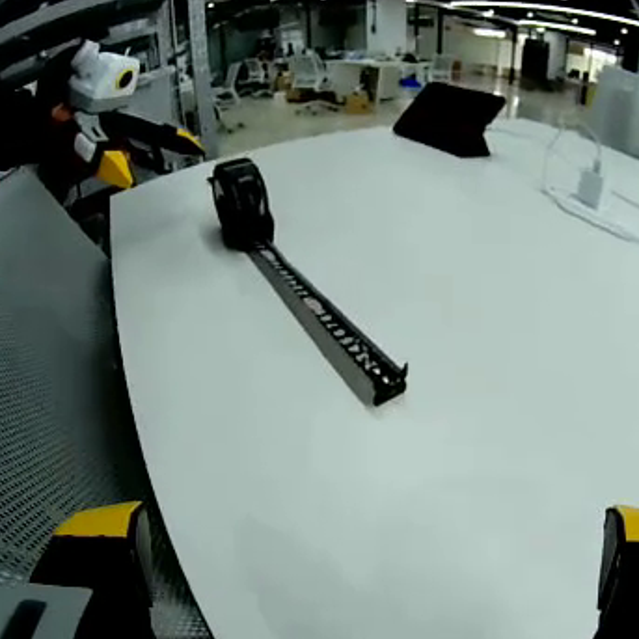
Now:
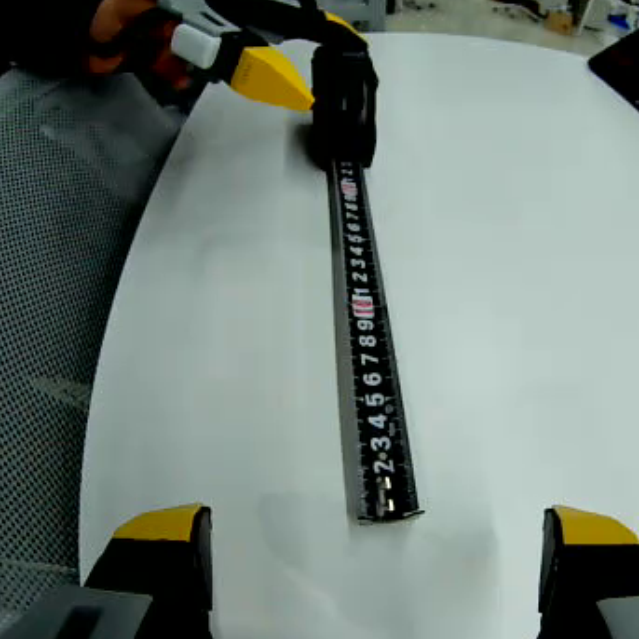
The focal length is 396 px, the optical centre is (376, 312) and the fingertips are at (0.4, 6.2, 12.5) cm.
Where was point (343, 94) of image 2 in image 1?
[241, 195]
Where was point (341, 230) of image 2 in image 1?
[284, 283]
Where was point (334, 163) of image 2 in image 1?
[252, 242]
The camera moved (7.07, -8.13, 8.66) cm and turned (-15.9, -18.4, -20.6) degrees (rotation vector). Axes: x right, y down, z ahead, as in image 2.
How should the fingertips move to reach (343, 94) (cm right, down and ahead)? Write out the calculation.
In image 1: (241, 195)
Lens distortion: large, but it has little effect on this depth
With the camera's turn undone = (241, 195) rotated by (15.9, 18.4, 20.6) degrees = (437, 48)
Parallax in x = 437 − 343 = 94 px
Pixels from centre = 437 − 376 = 61 px
Depth = (focal length × move right − pixels from centre × move ahead) / parallax = (396 × 7.07 − 61 × 8.66) / 94 = (2799.72 − 528.26) / 94 = 2271.46 / 94 = 24.2 cm
Right of the camera ≈ -2.3 cm
Down from the camera ≈ -15.1 cm
Offset = (right, down, depth) − fingertips = (-2.3, -15.1, 24.2) − (0.4, 6.2, 12.5) = (-2.7, -21.3, 11.7) cm
Between the fingers? no
